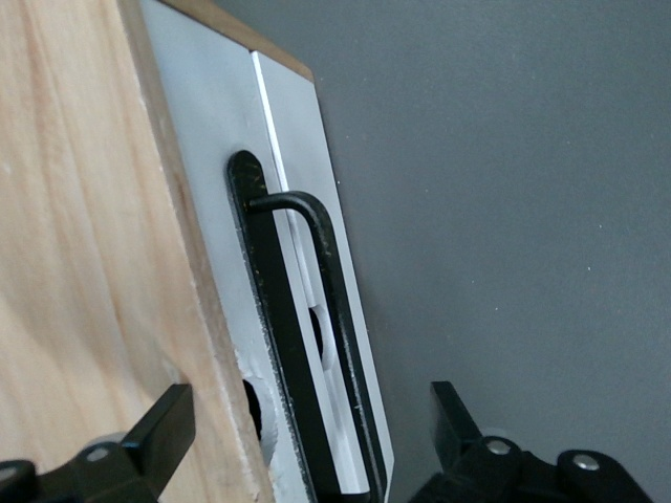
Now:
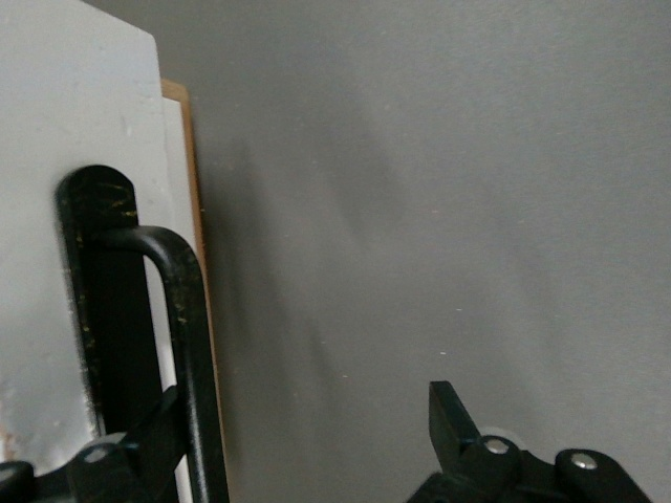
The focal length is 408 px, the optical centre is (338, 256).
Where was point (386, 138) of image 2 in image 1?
[513, 85]
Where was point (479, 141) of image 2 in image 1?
[604, 72]
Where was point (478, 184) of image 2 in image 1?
[606, 111]
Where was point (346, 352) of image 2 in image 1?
[493, 287]
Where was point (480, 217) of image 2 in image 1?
[611, 140]
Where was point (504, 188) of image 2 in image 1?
[632, 109]
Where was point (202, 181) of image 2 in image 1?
[334, 155]
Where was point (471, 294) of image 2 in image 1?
[609, 212]
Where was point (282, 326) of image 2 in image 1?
[427, 275]
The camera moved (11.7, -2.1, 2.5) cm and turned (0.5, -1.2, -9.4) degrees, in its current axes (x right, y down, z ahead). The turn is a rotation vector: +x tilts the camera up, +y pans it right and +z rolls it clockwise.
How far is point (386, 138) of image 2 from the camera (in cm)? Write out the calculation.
Match in image 1: (513, 85)
Lens distortion: small
With the camera's turn undone = (513, 85) rotated by (-0.5, 1.2, 9.4) degrees = (548, 119)
Disparity in x = 548 − 386 = 162 px
Pixels from centre = 548 − 338 = 210 px
Depth = (focal length × move right − pixels from centre × move ahead) ÷ disparity = (408 × 11.7 − 210 × 2.5) ÷ 162 = (4773.6 − 525) ÷ 162 = 4248.6 ÷ 162 = 26.2 cm
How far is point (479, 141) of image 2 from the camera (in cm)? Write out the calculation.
Match in image 1: (604, 72)
Lens distortion: small
With the camera's turn undone = (604, 72) rotated by (-0.5, 1.2, 9.4) degrees = (642, 121)
Disparity in x = 642 − 479 = 163 px
Pixels from centre = 642 − 338 = 304 px
Depth = (focal length × move right − pixels from centre × move ahead) ÷ disparity = (408 × 11.7 − 304 × 2.5) ÷ 163 = (4773.6 − 760) ÷ 163 = 4013.6 ÷ 163 = 24.6 cm
